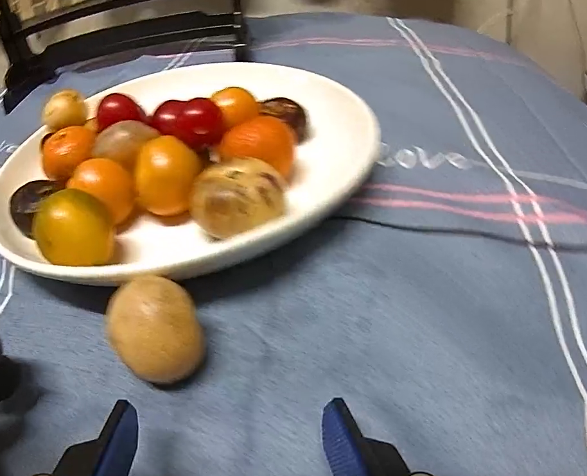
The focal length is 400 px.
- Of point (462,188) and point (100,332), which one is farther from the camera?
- Point (462,188) sits farther back.
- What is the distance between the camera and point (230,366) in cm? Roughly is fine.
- About 15 cm.
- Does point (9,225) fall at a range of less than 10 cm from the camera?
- no
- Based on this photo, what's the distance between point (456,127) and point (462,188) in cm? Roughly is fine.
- Around 9 cm.
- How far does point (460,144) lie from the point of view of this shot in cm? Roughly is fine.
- It's roughly 27 cm from the lens.
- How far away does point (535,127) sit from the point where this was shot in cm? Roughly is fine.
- Somewhere near 30 cm.
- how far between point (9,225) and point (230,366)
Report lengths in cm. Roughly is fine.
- They're about 16 cm apart.
